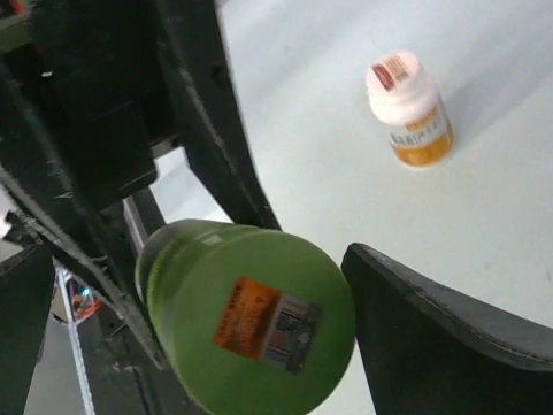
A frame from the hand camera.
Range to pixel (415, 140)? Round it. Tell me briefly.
Pixel (415, 140) is at a depth of 41 cm.
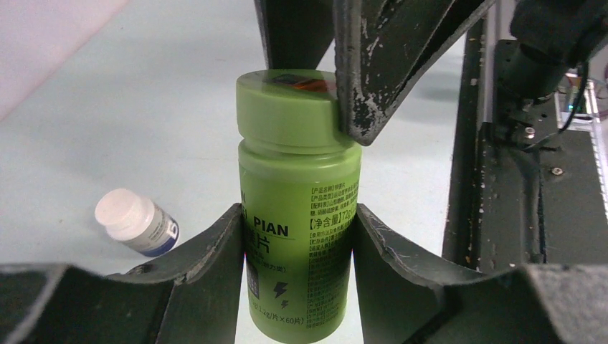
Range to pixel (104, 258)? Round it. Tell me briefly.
Pixel (104, 258) is at a depth of 36 cm.
